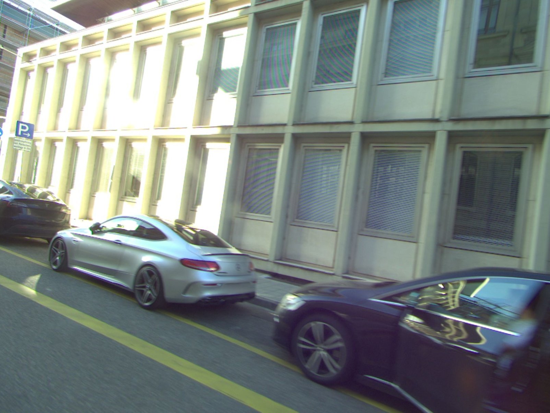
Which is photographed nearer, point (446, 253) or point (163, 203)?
point (446, 253)

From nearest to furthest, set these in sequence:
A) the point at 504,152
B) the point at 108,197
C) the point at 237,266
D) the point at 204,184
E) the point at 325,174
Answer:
the point at 237,266 → the point at 504,152 → the point at 325,174 → the point at 204,184 → the point at 108,197

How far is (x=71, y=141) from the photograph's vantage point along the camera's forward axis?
1567cm

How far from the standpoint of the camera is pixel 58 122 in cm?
1665

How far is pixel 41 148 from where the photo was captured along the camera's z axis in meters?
19.5

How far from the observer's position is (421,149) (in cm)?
801

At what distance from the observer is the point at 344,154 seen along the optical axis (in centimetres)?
894

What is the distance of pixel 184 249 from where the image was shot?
5237 millimetres

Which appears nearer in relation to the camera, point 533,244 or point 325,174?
point 533,244

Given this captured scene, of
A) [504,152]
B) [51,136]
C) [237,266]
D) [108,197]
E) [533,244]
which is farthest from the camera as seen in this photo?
[51,136]

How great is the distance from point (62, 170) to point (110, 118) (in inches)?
138

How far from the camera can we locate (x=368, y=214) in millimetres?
8483

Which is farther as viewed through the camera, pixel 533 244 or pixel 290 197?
pixel 290 197

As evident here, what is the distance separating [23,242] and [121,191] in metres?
4.06

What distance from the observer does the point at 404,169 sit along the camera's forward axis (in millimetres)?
8169

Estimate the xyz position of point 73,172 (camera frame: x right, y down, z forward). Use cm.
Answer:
(-923, -149, 1560)

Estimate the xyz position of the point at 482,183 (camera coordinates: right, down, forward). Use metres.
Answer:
(6.75, -0.71, 11.06)

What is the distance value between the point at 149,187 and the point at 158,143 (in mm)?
1632

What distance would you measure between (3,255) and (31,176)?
1218 cm

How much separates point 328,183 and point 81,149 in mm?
12100

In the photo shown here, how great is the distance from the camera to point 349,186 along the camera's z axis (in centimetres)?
843

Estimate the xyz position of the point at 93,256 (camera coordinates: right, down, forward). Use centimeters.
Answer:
(-321, 86, 600)

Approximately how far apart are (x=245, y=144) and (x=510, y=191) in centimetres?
913
